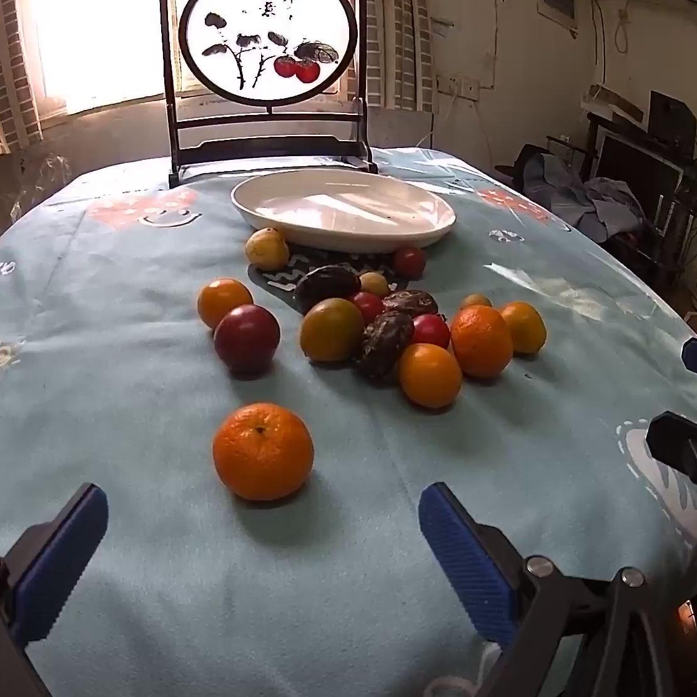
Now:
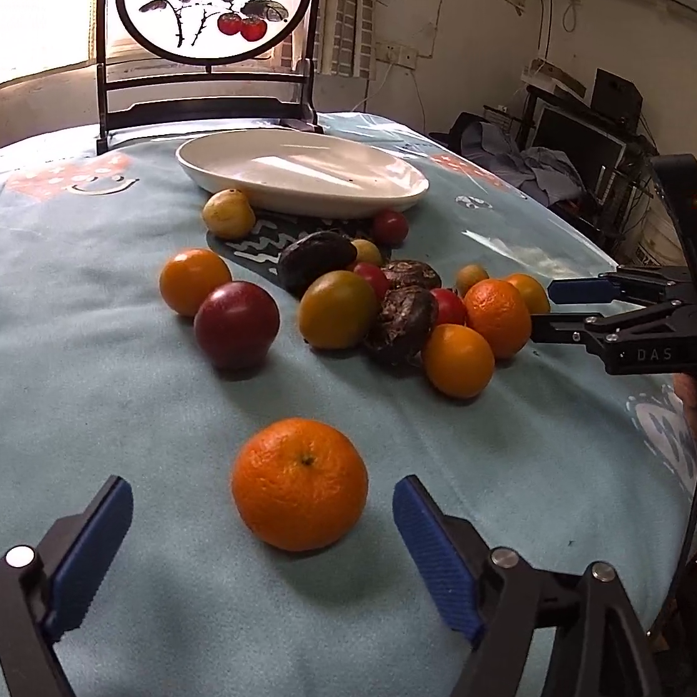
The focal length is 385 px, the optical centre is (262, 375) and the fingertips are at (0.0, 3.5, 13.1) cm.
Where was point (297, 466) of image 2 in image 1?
[252, 431]
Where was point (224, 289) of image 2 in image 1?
[239, 310]
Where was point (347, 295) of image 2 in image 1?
[337, 317]
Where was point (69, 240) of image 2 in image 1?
[136, 265]
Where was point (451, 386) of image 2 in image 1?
[421, 397]
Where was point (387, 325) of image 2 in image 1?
[365, 343]
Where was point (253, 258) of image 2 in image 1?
[282, 287]
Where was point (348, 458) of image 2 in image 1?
[292, 432]
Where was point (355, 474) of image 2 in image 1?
[297, 445]
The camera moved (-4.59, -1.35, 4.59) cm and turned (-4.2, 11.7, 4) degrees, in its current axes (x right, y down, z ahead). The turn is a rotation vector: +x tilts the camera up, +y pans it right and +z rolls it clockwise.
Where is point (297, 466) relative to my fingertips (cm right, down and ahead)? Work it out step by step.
Match in image 1: (252, 431)
Lens distortion: small
Without the rotation = (252, 431) rotated by (4.2, -11.7, -4) degrees = (175, 407)
Parallax in x = 175 − 297 = -122 px
Pixels from centre = 175 − 262 = -87 px
Depth = (focal length × move right − pixels from centre × move ahead) / parallax = (385 × (-4.59) − (-87) × 4.59) / (-122) = (-1767.15 − (-399.33)) / (-122) = -1367.82 / (-122) = 11.2 cm
Right of the camera = (x − centre x) × depth / focal length = (297 − 262) × 11.2 / 385 = 1.0 cm
Down from the camera = (y − centre y) × depth / focal length = (466 − 375) × 11.2 / 385 = 2.6 cm
Offset = (right, down, depth) − fingertips = (1.0, 2.6, 11.2) − (0.0, 3.5, 13.1) = (1.0, -0.9, -1.9) cm
If I closed now, would that point be between the fingertips? maybe
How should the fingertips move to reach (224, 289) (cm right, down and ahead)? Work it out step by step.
Match in image 1: (239, 310)
Lens distortion: small
Without the rotation = (239, 310) rotated by (4.2, -11.7, -4) degrees = (151, 282)
Parallax in x = 151 − 224 = -73 px
Pixels from centre = 151 − 262 = -111 px
Depth = (focal length × move right − pixels from centre × move ahead) / parallax = (385 × (-4.59) − (-111) × 4.59) / (-73) = (-1767.15 − (-509.49)) / (-73) = -1257.66 / (-73) = 17.2 cm
Right of the camera = (x − centre x) × depth / focal length = (224 − 262) × 17.2 / 385 = -1.7 cm
Down from the camera = (y − centre y) × depth / focal length = (289 − 375) × 17.2 / 385 = -3.8 cm
Offset = (right, down, depth) − fingertips = (-1.7, -3.8, 17.2) − (0.0, 3.5, 13.1) = (-1.7, -7.3, 4.1) cm
If I closed now, would that point be between the fingertips? no
